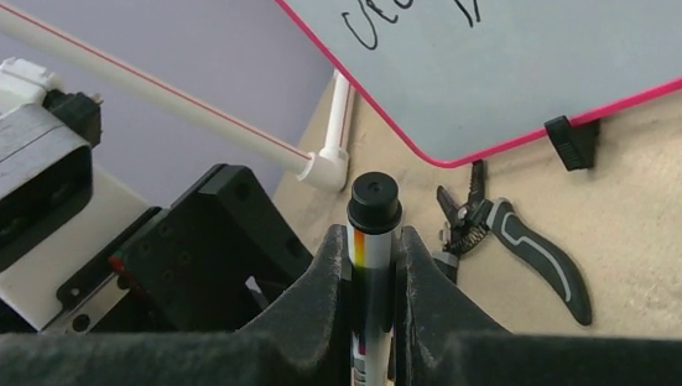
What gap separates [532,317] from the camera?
0.29 meters

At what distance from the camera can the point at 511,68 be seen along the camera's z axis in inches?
11.43

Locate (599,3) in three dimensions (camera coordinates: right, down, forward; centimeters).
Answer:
(11.9, -8.7, 23.5)

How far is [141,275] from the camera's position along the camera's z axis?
209mm

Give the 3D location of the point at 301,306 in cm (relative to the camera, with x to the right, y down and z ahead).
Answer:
(-0.7, 2.0, 9.6)

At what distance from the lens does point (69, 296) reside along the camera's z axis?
206mm

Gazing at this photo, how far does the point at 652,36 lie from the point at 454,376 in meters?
0.25

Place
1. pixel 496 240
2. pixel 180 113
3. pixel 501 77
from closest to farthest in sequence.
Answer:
pixel 501 77 → pixel 496 240 → pixel 180 113

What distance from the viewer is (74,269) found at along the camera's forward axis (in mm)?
210

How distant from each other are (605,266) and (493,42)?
132 millimetres

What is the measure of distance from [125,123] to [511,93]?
58.0 centimetres

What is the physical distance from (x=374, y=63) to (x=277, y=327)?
0.947ft

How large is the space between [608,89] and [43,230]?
0.26 m

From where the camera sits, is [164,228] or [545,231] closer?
[164,228]

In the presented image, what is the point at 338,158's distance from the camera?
581 millimetres

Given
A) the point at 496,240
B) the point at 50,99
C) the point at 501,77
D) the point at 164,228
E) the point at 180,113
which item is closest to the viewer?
the point at 50,99

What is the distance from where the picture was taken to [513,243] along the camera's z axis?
0.31m

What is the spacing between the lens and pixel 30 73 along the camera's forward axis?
0.18 metres

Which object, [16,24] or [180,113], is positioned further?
[180,113]

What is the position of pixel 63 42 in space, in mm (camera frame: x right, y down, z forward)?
(-230, -125, 460)

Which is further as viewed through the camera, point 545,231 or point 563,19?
point 545,231

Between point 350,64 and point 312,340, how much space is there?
0.30 metres

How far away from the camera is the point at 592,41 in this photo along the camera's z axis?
250 mm
